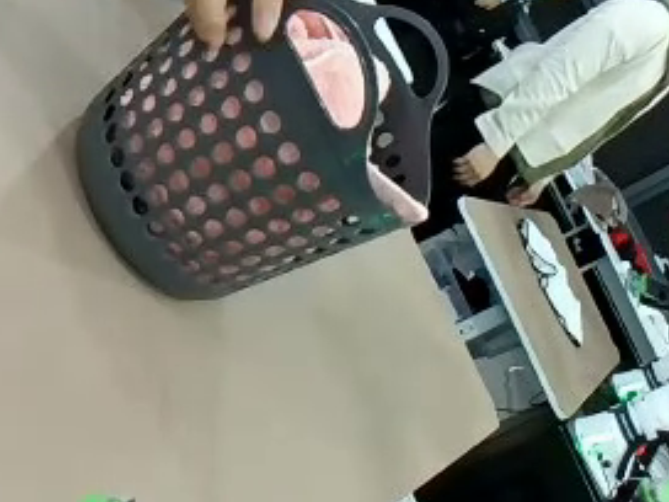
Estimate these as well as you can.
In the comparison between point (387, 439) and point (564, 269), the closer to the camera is point (387, 439).
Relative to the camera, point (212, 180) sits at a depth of 23.3 inches.
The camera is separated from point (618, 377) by 111.6 inches.
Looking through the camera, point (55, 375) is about 21.2 inches away.
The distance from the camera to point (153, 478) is 22.4 inches.
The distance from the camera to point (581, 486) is 78.7 inches.
